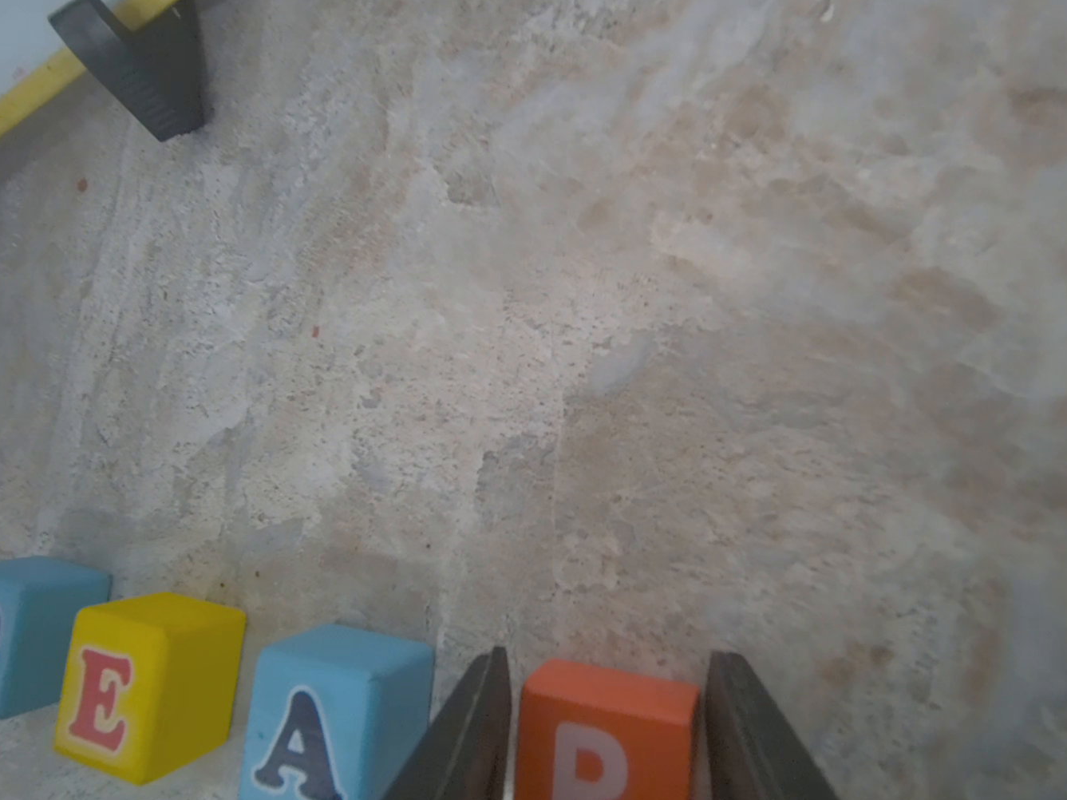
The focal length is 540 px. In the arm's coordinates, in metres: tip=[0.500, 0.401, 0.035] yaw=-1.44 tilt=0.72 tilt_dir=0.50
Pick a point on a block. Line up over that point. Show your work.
Block: pixel (154, 657)
Where the gripper would land: (608, 678)
Offset right in the picture ≈ -0.101 m
Offset up in the picture ≈ -0.004 m
Picture right, in the arm's axes = (cos(yaw), sin(yaw)) = (cos(-1.44), sin(-1.44)) = (0.130, -0.991)
Picture up, in the arm's axes = (-sin(yaw), cos(yaw)) = (0.991, 0.130)
Move = offset right × picture right + offset up × picture up = -0.101 × (0.130, -0.991) + (-0.004) × (0.991, 0.130) = (-0.017, 0.100) m
New position = tip + move = (0.500, 0.401) + (-0.017, 0.100) = (0.483, 0.501) m
Distance to move = √((-0.017)² + 0.100²) = 0.101 m
Lined up before the move (within 0.02 m)? 0.101 ≥ 0.02, so no
